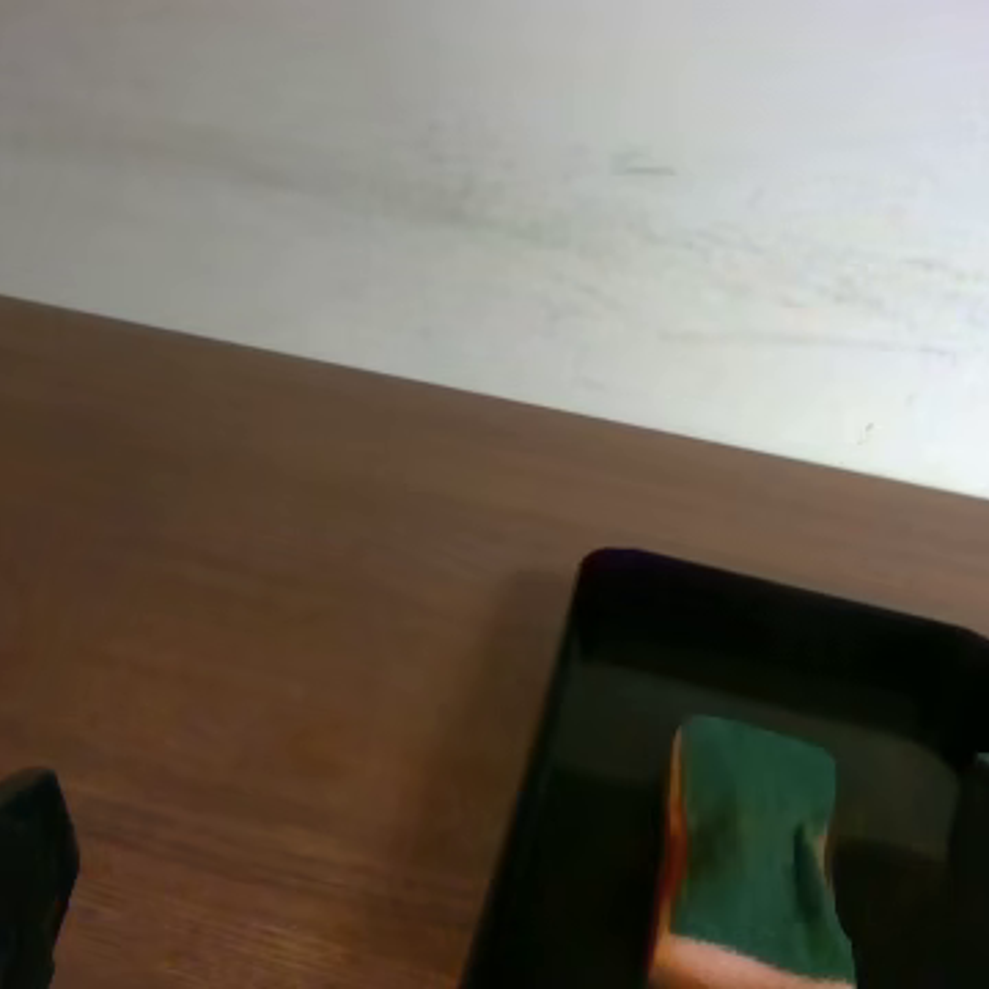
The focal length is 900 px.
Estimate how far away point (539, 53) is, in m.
0.531
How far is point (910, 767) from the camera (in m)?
0.362
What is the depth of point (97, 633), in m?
0.363
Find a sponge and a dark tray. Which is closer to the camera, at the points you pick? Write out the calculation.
Sponge: pixel (751, 935), depth ≈ 25.3 cm
Dark tray: pixel (696, 641), depth ≈ 40.6 cm
Compare the depths: 25.3 < 40.6
Closer to the camera: sponge
